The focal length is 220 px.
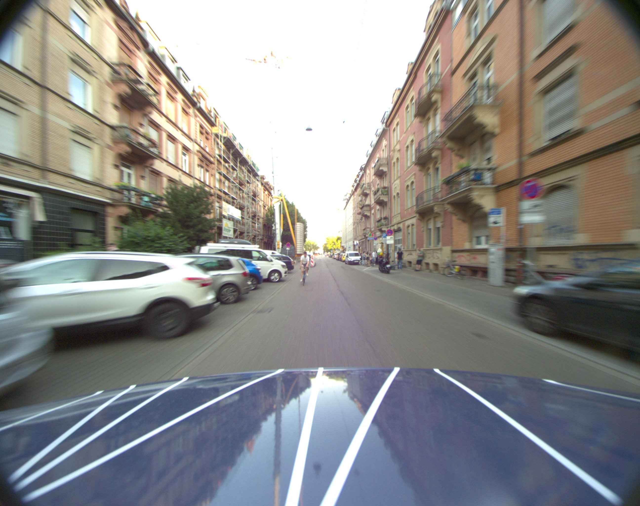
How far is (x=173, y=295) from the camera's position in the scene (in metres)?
4.12

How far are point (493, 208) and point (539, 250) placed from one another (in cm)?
248

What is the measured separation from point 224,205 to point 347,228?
4558cm

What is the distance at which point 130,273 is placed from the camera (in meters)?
3.93

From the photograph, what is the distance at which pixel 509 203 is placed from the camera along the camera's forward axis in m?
9.02

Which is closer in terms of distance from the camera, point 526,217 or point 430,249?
point 526,217

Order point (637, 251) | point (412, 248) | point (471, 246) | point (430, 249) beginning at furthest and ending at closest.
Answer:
point (412, 248) → point (430, 249) → point (471, 246) → point (637, 251)

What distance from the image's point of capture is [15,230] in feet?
30.8

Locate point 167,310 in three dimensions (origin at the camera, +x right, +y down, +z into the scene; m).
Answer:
(-2.91, 1.04, 4.26)

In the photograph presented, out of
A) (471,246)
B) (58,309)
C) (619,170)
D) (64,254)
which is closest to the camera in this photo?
(58,309)

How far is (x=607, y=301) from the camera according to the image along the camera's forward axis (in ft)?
9.83

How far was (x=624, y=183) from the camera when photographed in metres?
5.70

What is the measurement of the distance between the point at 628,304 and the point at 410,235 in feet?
56.6

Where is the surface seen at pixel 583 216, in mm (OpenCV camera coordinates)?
(7678, -1156, 6591)

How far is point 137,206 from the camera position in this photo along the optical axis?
45.3 feet

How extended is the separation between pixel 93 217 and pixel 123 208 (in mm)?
1345

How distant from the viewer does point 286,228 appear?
1821 inches

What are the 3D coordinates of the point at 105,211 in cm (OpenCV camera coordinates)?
(-1217, -245, 1266)

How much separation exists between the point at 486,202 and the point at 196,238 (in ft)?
54.9

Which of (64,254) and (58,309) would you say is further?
(64,254)

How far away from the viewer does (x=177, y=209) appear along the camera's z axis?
554 inches

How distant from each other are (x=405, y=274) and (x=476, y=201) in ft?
24.7

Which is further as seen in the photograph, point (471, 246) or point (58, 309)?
point (471, 246)
